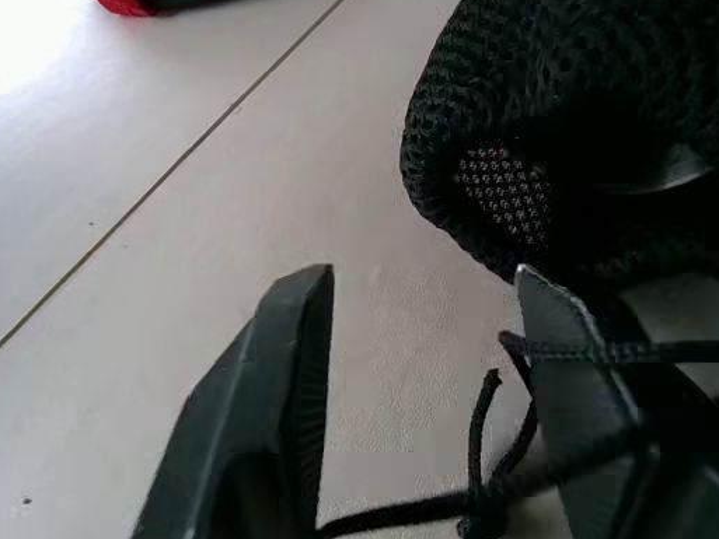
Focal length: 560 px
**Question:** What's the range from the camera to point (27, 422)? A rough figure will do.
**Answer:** Approximately 15cm.

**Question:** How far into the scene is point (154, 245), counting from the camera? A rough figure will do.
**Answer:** Its depth is about 18cm.

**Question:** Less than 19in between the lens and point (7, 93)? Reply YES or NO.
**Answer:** YES

